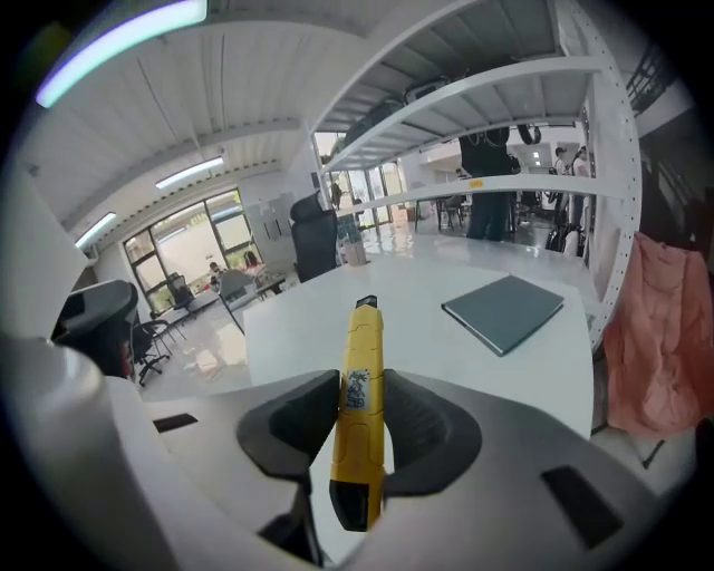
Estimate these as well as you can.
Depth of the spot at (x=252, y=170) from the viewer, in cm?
Estimated at 360.1 centimeters.
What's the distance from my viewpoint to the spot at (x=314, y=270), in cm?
Looks like 127.4 centimeters.
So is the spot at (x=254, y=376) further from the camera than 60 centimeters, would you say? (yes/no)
No
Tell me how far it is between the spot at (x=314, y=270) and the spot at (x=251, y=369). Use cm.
I get 103.1 centimeters.
